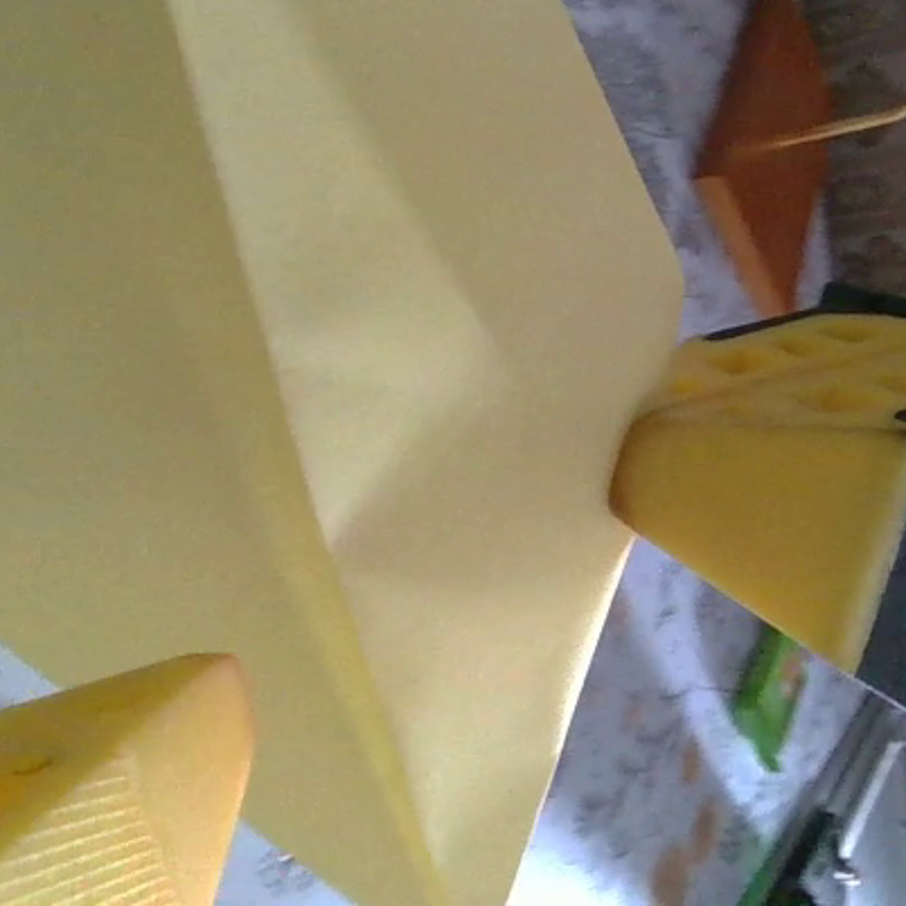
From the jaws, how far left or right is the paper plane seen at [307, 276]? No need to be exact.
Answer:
1 inch to the left
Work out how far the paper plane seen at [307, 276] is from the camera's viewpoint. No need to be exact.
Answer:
4 inches
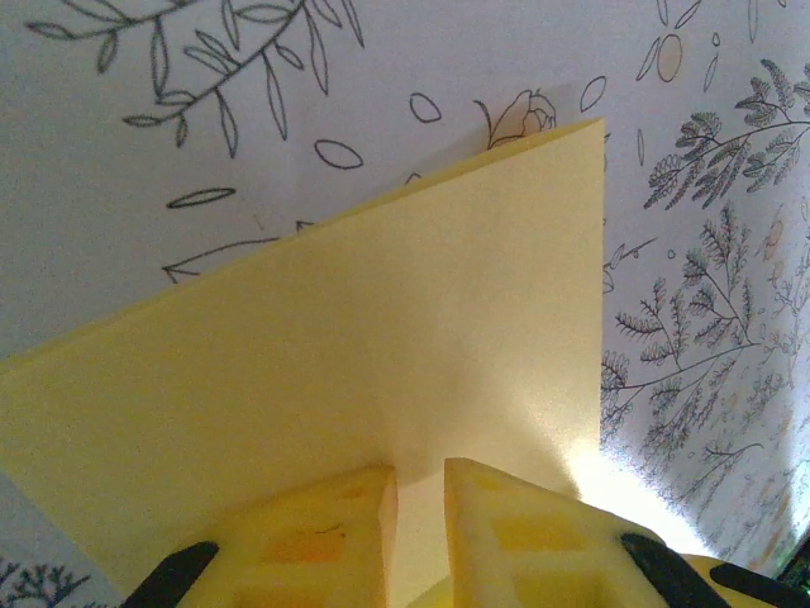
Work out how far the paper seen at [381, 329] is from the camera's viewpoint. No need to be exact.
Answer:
3 inches
